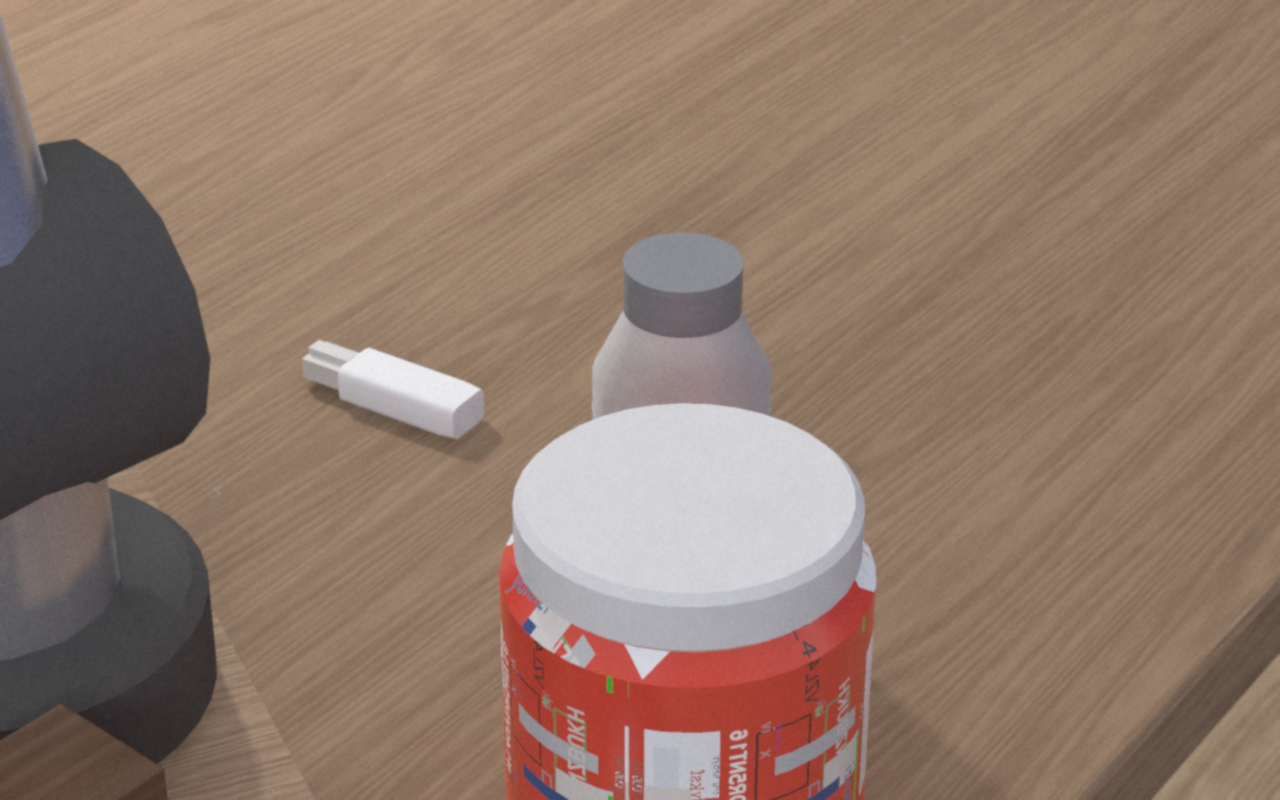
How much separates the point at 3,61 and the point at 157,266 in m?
0.06

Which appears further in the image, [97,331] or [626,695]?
[97,331]

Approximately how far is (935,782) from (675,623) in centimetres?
14.8

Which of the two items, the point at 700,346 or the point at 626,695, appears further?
the point at 700,346

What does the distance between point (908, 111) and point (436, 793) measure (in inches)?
15.59

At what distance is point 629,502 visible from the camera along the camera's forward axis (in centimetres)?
59.3

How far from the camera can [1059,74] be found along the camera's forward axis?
1.02 metres

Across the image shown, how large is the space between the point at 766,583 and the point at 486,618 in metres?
0.19

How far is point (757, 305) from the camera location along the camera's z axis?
0.88 meters

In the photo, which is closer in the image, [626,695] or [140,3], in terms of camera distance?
[626,695]

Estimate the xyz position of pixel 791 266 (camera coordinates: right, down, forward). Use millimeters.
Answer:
(49, -43, 905)

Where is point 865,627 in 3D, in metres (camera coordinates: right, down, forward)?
(0.048, 0.048, 0.596)

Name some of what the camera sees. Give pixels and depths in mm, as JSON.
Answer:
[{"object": "plug", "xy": [396, 388], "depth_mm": 822}]

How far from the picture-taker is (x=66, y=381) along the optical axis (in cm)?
63.9

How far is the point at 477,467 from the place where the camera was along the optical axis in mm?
807

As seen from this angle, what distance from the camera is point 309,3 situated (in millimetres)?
1074

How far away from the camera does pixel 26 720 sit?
66.0cm

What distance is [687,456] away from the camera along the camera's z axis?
0.61 meters
